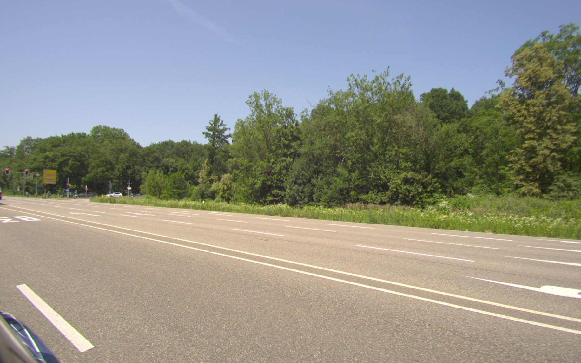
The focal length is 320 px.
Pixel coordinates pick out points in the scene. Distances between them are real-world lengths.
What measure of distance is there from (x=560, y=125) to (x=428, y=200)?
36.7 feet

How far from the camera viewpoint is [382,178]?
31507mm

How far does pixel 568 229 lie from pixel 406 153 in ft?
56.8

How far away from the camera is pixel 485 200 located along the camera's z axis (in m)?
25.6

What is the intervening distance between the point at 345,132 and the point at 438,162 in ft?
33.5

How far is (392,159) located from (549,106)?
13237mm

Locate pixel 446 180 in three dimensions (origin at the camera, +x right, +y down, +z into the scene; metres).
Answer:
(16.58, -0.12, 34.18)

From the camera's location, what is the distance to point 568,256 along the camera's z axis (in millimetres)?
9133

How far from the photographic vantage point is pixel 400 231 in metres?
16.1

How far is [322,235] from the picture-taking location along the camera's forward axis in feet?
41.3

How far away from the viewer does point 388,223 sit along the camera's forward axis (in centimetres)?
2012

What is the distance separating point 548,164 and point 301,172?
2278 cm

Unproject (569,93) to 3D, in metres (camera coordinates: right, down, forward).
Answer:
(21.79, -6.71, 25.35)

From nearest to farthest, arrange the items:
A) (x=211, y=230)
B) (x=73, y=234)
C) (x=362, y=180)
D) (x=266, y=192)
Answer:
(x=73, y=234), (x=211, y=230), (x=362, y=180), (x=266, y=192)

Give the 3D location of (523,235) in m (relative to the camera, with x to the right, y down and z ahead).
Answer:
(11.44, 2.58, 15.87)

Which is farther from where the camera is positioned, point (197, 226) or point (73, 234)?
point (197, 226)

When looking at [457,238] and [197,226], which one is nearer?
[457,238]

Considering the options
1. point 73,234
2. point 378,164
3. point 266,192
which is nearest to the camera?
point 73,234

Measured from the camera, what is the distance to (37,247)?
26.3ft

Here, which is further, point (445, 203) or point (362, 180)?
point (362, 180)

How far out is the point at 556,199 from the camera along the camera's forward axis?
25.2 metres

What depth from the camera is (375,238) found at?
41.2ft

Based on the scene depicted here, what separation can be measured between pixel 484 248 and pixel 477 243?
5.03 feet
